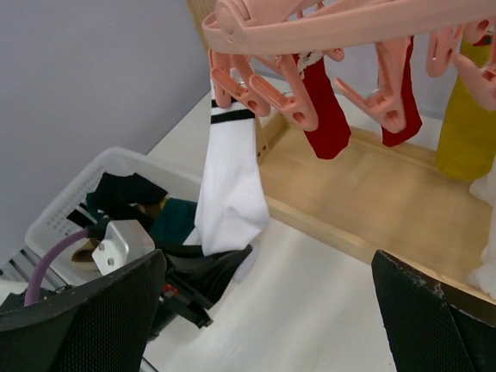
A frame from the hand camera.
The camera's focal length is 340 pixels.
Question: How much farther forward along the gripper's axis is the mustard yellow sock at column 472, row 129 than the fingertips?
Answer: 30.6 centimetres

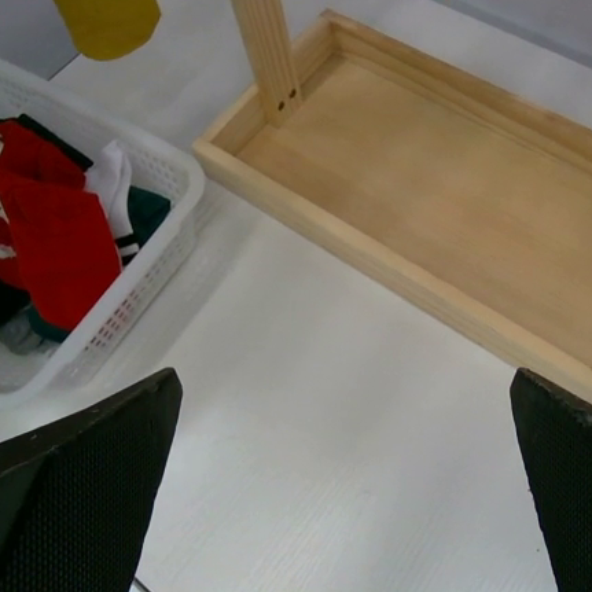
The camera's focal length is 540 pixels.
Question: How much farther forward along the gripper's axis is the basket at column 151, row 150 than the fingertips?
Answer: 34.7 centimetres

